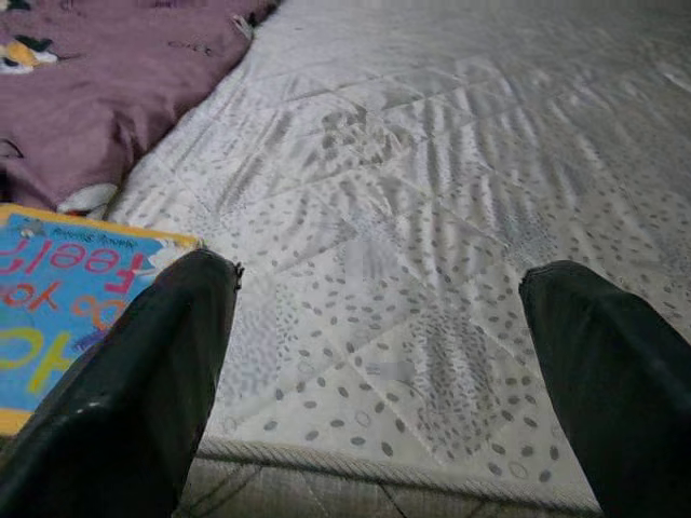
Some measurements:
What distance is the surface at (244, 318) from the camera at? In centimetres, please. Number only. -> 34.1
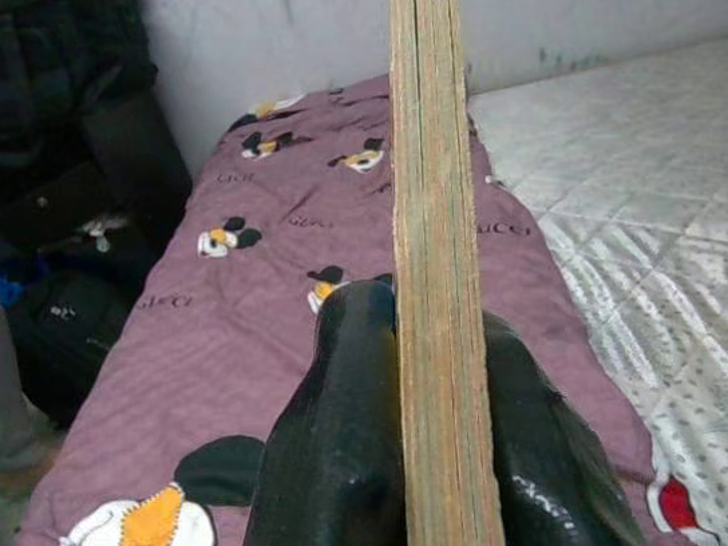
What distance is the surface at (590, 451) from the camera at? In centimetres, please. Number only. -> 6.3
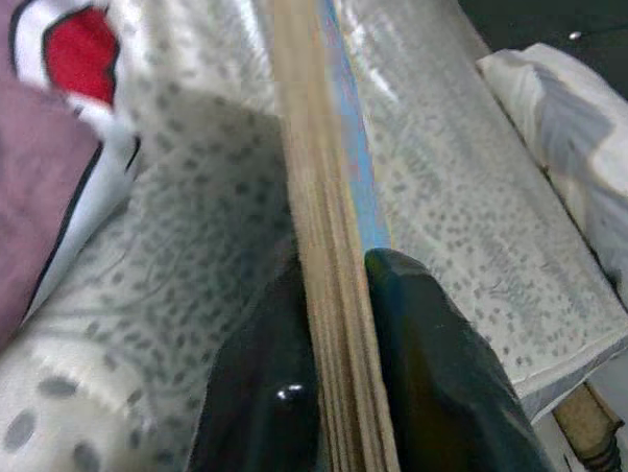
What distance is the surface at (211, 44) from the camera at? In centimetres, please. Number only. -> 21.1
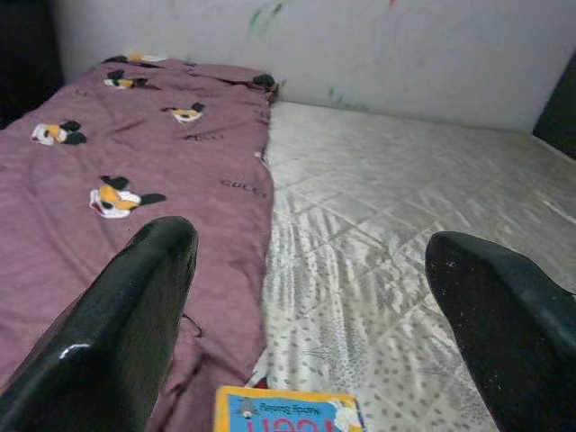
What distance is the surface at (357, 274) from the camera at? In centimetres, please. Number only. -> 62.8
